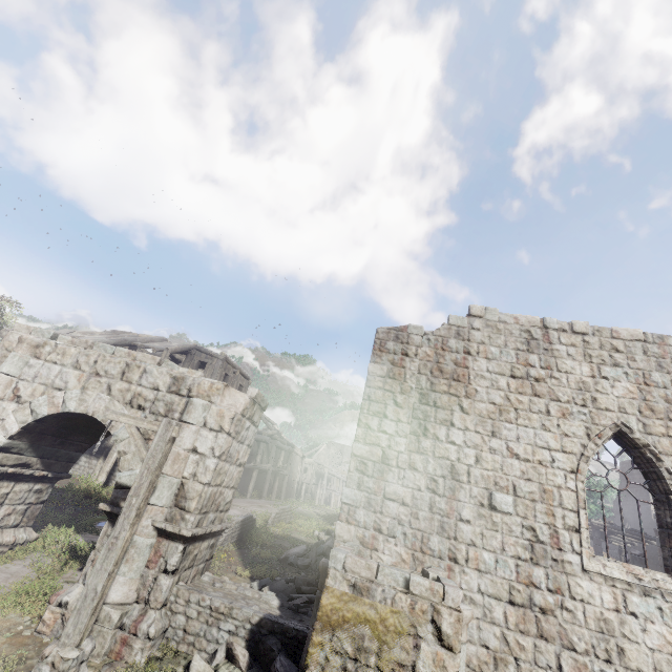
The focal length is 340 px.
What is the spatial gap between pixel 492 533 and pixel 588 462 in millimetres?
2988

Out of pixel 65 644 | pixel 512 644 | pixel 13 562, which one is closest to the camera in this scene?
pixel 65 644

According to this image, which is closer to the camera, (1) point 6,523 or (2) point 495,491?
(2) point 495,491

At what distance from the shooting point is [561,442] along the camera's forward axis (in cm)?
818

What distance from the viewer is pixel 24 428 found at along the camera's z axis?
347 inches

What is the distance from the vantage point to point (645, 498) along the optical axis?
33.0m

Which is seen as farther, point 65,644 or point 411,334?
point 411,334

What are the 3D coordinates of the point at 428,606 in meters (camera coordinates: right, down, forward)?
(1.38, 4.01, 4.98)

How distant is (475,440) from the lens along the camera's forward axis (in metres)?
8.39

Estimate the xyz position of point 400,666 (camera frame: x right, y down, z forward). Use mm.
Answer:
(908, 4645, 4727)

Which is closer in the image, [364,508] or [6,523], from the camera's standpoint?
[364,508]

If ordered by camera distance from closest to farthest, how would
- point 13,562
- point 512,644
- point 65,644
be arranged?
point 65,644 → point 512,644 → point 13,562

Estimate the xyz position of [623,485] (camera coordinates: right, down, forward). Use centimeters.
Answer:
(3114, 1623, 3644)

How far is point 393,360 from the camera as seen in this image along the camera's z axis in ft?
30.2

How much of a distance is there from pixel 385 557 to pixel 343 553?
2434 mm

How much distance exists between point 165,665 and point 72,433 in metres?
6.84

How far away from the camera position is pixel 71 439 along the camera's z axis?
10.3 m

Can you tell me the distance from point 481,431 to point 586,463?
2.40 meters

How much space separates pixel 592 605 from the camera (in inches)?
266

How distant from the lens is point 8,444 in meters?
8.71

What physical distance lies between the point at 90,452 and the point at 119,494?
15827 mm

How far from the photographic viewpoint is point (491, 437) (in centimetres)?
839

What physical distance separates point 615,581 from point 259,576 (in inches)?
389
